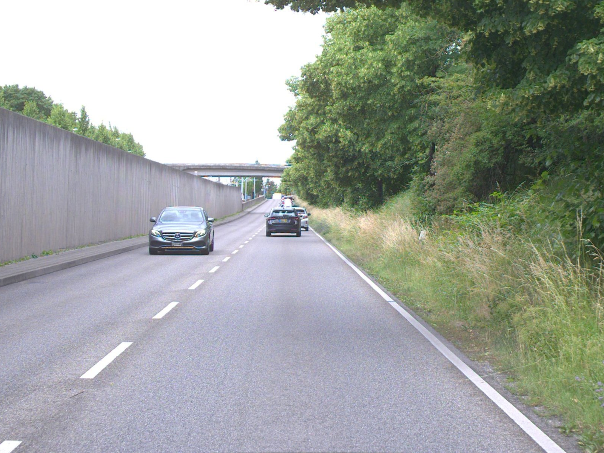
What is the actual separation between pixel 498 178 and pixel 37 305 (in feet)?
46.5

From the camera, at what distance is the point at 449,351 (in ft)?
45.0

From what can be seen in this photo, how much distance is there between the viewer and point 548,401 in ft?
33.3

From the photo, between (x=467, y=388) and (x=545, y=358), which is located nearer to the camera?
(x=467, y=388)

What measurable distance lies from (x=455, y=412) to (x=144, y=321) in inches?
308

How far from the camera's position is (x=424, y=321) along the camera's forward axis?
17.3 m

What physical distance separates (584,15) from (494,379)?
4.05 metres

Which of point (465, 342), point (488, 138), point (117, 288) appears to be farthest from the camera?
point (488, 138)

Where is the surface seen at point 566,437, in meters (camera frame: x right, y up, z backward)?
(1.79, -1.42, -8.78)

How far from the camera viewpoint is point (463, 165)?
101 ft

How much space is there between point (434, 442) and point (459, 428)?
0.71 m

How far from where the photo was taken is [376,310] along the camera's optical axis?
19.1 m

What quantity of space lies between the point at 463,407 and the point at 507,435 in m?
1.12

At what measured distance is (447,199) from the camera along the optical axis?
30537 mm

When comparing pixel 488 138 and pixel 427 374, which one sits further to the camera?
pixel 488 138

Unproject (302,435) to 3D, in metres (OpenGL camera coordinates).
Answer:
(0.00, -1.39, -8.68)

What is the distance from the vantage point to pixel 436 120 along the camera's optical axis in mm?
33950

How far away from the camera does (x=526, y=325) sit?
1240 cm

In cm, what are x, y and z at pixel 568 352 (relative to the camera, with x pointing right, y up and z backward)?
(232, -109, -1128)

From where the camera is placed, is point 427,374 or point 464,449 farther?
point 427,374

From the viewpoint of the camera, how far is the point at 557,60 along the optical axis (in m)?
14.1

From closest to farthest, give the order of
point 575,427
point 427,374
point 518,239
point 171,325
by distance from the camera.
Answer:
point 575,427 < point 427,374 < point 171,325 < point 518,239

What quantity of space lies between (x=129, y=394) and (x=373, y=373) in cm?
246
